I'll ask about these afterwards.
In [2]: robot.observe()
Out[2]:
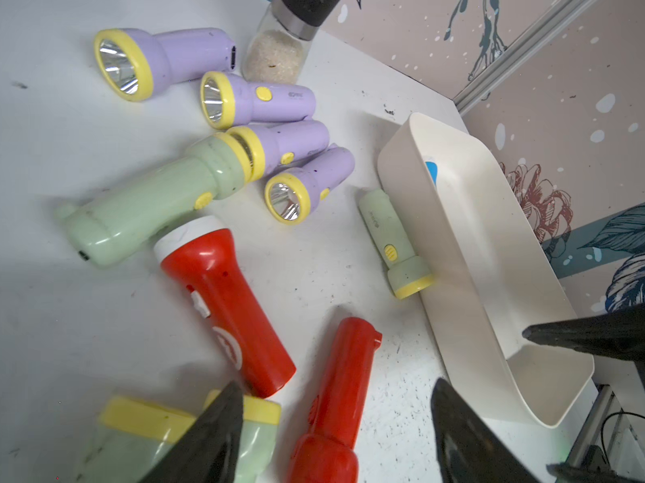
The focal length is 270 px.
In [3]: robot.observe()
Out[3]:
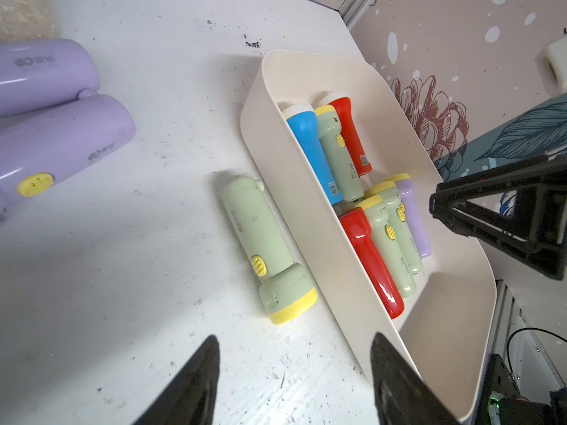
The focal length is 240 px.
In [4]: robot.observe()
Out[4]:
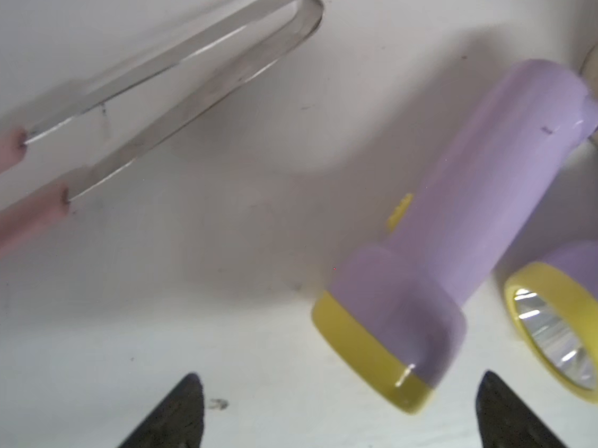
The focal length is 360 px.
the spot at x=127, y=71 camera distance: 14 centimetres.
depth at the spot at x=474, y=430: 15 centimetres.
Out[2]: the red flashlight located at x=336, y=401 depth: 19 centimetres.
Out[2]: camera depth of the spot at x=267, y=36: 28 centimetres.
